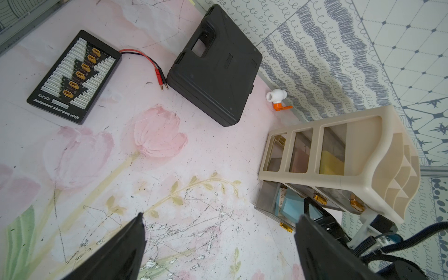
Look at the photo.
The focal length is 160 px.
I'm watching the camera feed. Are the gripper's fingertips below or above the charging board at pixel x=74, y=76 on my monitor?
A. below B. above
A. below
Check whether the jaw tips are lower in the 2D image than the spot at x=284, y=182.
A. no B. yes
B. yes
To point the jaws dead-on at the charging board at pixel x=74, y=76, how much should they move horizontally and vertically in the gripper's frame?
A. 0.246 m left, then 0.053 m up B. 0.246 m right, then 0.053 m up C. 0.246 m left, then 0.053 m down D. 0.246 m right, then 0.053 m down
A. 0.246 m left, then 0.053 m up
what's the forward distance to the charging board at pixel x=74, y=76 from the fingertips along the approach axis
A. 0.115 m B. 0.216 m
B. 0.216 m
